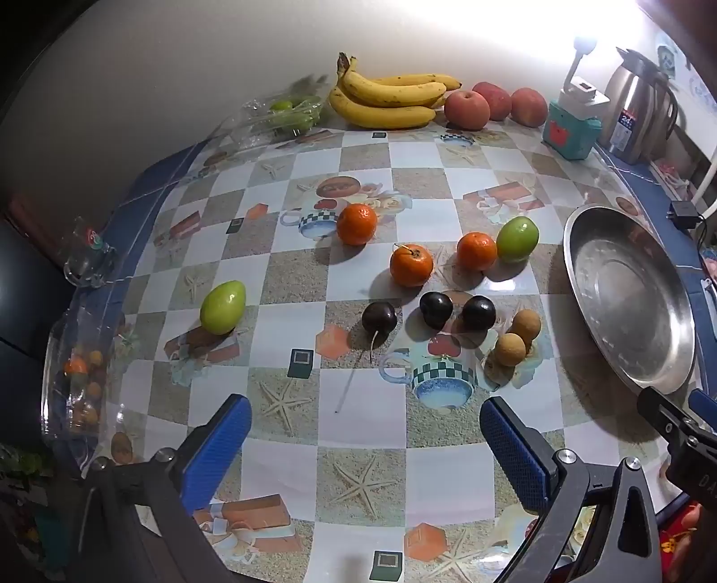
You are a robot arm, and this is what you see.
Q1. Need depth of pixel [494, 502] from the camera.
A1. Approx. 6.1 in.

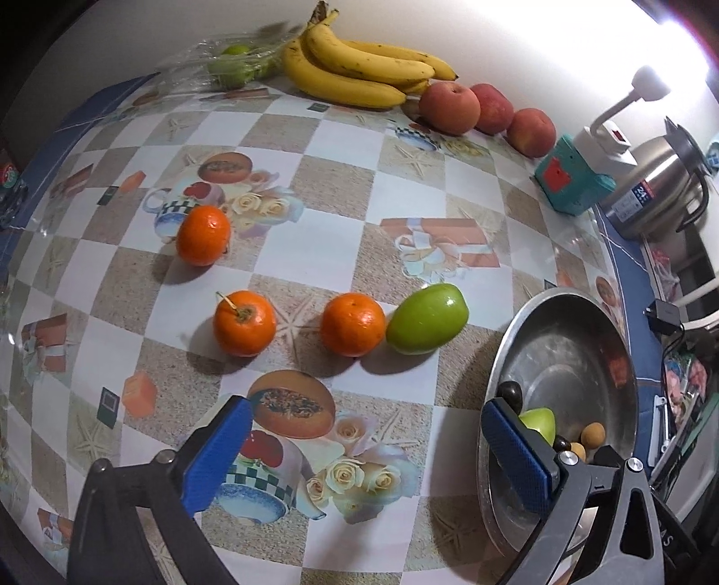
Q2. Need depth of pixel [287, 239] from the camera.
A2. Approx. 7.3 in.

